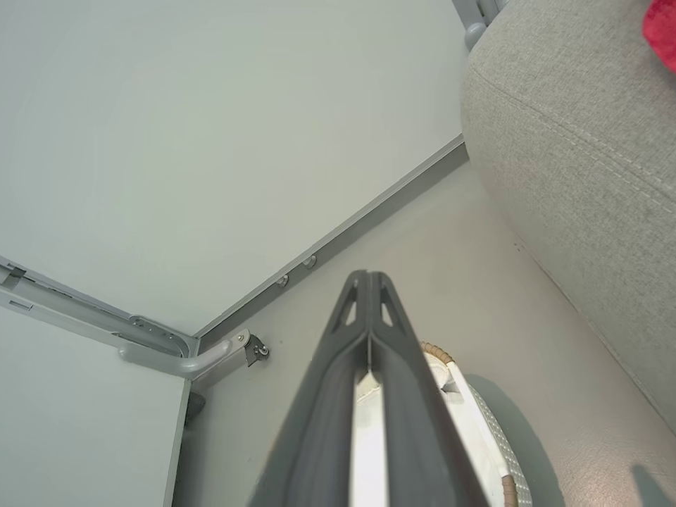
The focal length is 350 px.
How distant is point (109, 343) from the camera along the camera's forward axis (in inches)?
32.33

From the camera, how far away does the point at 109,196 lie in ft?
2.36

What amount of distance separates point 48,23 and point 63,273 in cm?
54.3

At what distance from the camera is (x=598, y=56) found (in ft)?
0.70

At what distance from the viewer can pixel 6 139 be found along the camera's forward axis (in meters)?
0.61

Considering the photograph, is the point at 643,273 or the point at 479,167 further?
the point at 479,167

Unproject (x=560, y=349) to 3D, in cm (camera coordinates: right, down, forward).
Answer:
(31.1, 13.3, 45.7)

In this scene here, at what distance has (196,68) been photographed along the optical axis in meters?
0.59

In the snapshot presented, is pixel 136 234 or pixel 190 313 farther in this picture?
pixel 190 313

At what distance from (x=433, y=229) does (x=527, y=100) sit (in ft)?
1.62

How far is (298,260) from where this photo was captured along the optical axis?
90.1cm

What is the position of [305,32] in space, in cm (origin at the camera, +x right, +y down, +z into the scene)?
(-5.2, -35.3, 58.0)

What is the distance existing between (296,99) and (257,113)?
0.248ft

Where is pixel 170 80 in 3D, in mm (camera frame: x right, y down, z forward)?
(-273, -282, 597)

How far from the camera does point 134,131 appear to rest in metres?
0.64

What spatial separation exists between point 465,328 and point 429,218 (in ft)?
0.94

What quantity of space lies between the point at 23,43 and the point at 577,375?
2.988 ft

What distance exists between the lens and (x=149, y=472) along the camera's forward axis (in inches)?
27.88

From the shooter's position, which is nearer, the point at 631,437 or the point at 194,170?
the point at 631,437

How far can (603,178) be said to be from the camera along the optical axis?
0.20 metres

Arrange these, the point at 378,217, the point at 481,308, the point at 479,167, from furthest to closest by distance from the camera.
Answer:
the point at 378,217, the point at 481,308, the point at 479,167

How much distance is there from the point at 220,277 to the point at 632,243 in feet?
2.82

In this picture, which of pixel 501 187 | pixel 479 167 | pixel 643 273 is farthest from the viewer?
pixel 479 167
